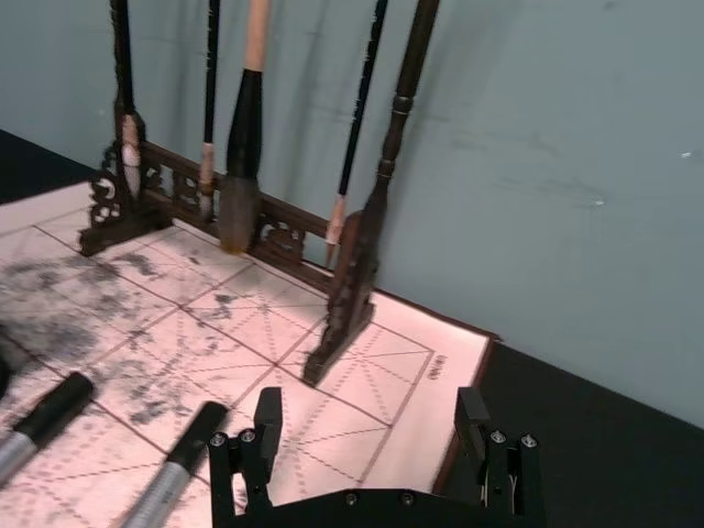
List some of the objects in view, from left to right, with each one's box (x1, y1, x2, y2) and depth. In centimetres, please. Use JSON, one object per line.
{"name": "white calligraphy practice mat", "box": [0, 186, 488, 528], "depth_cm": 35.0}
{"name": "black and silver marker", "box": [0, 372, 95, 488], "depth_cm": 25.3}
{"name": "dark wooden brush stand", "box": [80, 0, 439, 386], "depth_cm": 49.4}
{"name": "calligraphy brush", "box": [114, 0, 141, 199], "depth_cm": 36.9}
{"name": "black and silver marker", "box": [119, 402, 228, 528], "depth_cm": 22.1}
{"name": "calligraphy brush", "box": [199, 0, 220, 222], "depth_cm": 34.4}
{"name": "calligraphy brush", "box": [218, 0, 270, 254], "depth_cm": 31.7}

